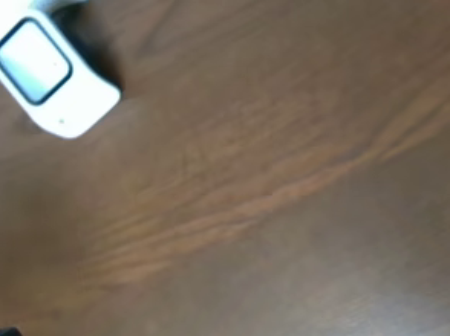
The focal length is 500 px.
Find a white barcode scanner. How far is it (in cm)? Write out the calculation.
Pixel: (66, 95)
Endpoints: (17, 21), (96, 122)
Size in the image = √((96 - 17)² + (122 - 21)²) = 128 px
Actual size ≈ 13.8 cm
Depth = focal length × actual size / size in the image = 500 × 13.8 / 128 = 53.9 cm
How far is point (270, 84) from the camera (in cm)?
53.8
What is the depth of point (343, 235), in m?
0.495
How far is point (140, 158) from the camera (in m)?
0.581
